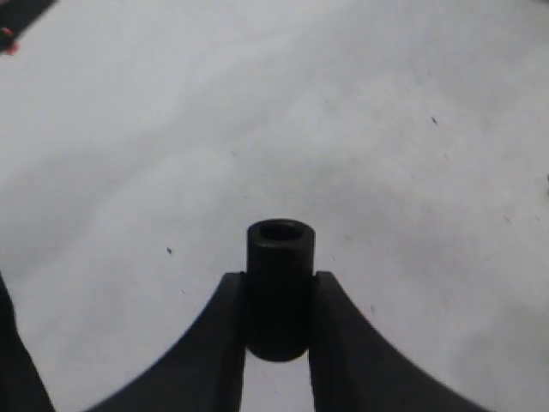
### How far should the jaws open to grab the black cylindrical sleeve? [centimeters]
1.7

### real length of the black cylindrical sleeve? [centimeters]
3.7

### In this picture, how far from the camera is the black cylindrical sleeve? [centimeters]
10.1

